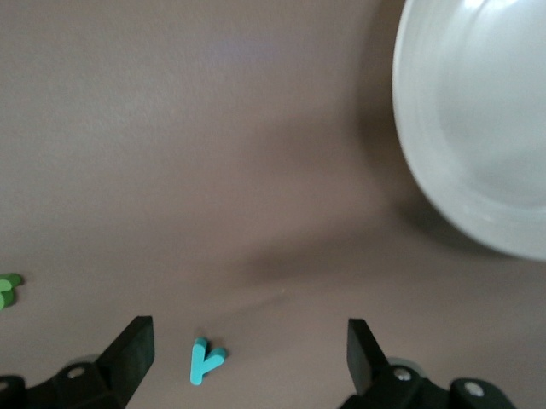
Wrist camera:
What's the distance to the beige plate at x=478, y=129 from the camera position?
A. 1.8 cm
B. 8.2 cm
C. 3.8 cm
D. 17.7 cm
D
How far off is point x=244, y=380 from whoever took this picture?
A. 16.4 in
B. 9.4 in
B
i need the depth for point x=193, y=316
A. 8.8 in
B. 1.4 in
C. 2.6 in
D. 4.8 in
A
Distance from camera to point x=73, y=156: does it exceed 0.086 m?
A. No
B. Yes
B
